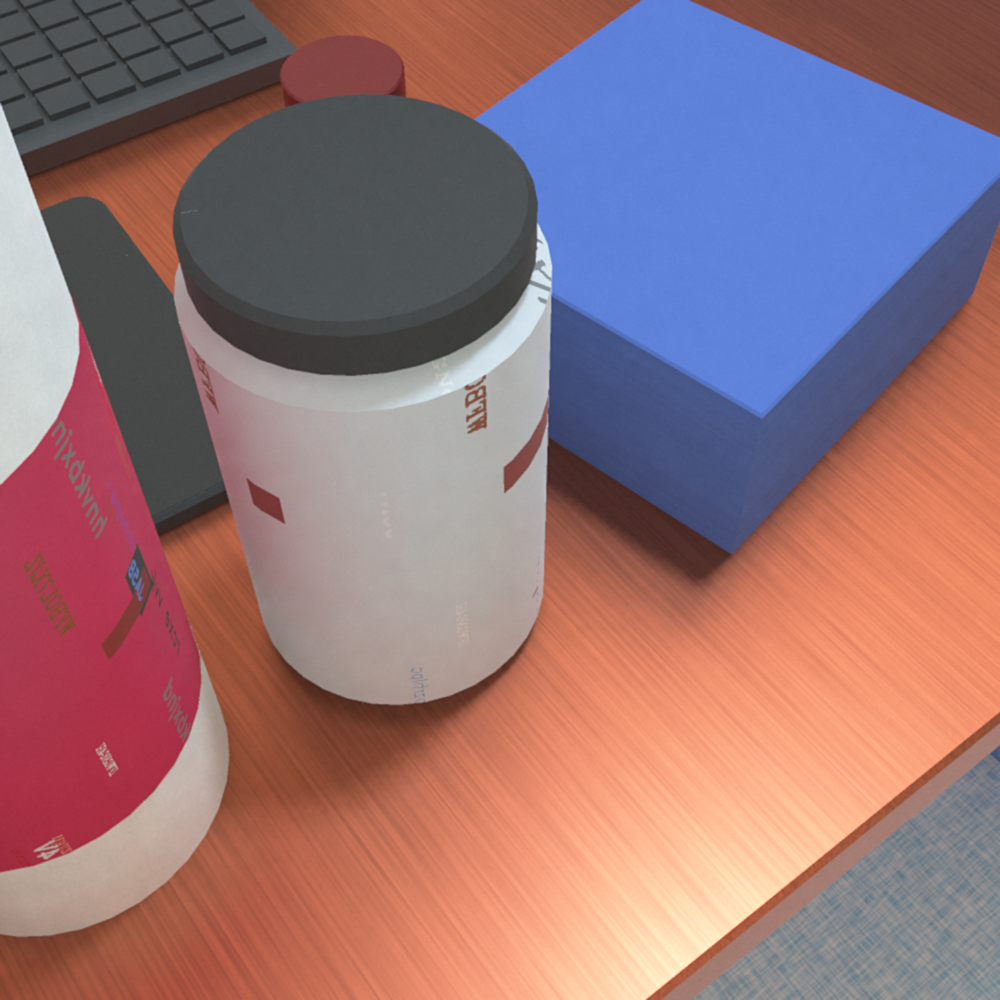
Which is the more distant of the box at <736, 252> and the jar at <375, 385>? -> box
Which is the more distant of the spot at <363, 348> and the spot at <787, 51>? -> spot at <787, 51>
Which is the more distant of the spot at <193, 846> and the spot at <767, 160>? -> spot at <767, 160>
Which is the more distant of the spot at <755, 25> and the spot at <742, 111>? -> spot at <755, 25>
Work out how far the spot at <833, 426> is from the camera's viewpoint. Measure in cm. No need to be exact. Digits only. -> 41
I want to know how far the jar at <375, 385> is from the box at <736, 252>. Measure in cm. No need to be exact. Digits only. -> 16
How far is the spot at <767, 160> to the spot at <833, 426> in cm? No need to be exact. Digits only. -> 8
